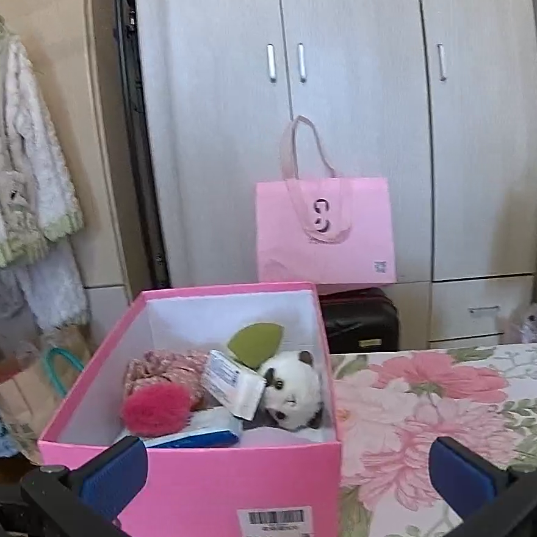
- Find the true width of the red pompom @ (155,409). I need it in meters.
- 0.066 m or so.
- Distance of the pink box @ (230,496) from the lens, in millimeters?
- Estimated at 279 mm.
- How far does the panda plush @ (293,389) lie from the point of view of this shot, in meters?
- Estimated at 0.415 m.
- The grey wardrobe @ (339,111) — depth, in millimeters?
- Roughly 1004 mm from the viewpoint.
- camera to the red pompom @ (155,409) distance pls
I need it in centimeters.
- 38.4 cm.
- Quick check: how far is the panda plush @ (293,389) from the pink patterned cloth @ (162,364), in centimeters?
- Looks like 14.5 cm.
